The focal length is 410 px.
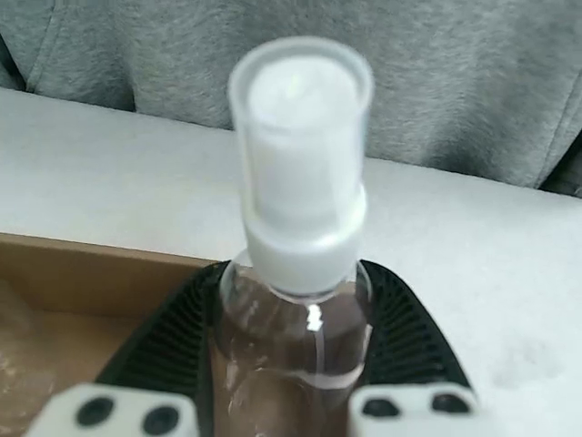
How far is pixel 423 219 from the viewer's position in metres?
0.264

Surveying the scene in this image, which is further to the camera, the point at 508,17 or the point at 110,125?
the point at 110,125

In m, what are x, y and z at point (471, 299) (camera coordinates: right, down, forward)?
(0.096, 0.046, 0.232)

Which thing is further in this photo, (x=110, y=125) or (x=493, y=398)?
(x=110, y=125)

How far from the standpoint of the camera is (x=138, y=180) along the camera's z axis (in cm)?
24.9

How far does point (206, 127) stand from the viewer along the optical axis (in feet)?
0.946

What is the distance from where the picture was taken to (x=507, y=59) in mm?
205

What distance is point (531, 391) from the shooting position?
203 mm

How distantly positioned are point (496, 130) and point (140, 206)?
210mm

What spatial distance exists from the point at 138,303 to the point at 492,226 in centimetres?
21.7

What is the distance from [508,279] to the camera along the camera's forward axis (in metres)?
0.245

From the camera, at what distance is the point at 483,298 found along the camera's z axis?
234 millimetres

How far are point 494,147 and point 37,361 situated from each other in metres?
0.262

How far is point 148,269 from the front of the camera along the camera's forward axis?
0.539ft

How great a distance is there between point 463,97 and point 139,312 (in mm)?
200

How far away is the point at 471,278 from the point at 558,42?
12.9cm

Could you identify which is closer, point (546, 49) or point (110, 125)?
point (546, 49)

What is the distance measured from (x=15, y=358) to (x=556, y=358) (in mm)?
261

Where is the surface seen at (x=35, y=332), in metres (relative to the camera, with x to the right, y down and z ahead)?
(-0.119, 0.051, 0.184)

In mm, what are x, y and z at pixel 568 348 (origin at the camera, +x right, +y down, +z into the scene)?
(145, 70, 222)

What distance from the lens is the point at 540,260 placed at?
0.258 metres
